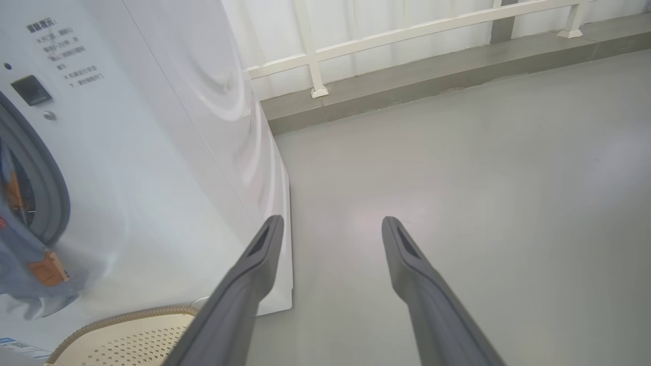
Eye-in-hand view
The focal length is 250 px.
The distance from the camera to the grey gasket at pixel (x=49, y=183) is 25.8 cm.
Comparing point (x=488, y=267) and the white railing at pixel (x=407, y=36), the more distant object is the white railing at pixel (x=407, y=36).
Seen from the camera, point (x=70, y=176) lies at a depth of 25.9 cm.
Point (x=546, y=90) is at a depth of 90.7 cm.
